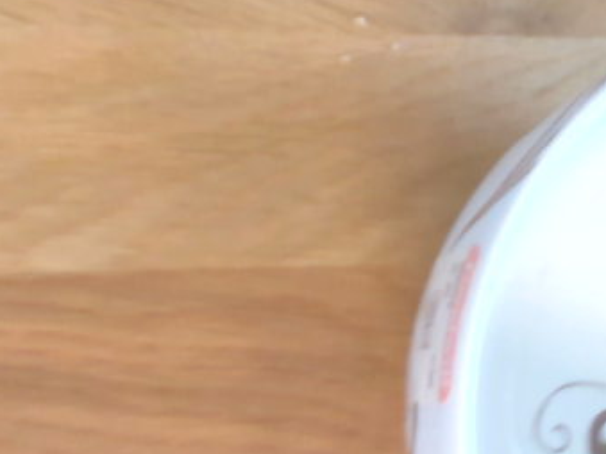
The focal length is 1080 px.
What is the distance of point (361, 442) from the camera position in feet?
0.731

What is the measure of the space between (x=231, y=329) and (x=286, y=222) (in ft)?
0.082

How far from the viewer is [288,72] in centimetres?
22.7

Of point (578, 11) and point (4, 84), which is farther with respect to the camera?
point (578, 11)

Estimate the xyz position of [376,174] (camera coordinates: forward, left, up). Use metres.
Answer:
(0.230, -0.016, 0.011)

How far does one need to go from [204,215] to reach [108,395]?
4.1 centimetres

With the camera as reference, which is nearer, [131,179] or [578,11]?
[131,179]

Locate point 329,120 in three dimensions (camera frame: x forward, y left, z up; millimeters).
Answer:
(228, -6, 22)

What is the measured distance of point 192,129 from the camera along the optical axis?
0.220 meters

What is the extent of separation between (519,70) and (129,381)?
0.109 metres

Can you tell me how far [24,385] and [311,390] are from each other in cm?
5.7

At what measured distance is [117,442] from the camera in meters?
0.210

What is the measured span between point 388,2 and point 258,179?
0.162ft

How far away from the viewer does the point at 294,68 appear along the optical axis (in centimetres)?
22.7

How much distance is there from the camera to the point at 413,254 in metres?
0.230

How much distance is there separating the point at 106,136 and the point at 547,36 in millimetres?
101

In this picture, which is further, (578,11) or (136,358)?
(578,11)

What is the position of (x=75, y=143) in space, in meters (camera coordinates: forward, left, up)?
(0.213, 0.045, 0.017)

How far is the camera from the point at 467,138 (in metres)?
0.237

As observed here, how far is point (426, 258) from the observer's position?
0.758 feet

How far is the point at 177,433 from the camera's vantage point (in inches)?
8.39
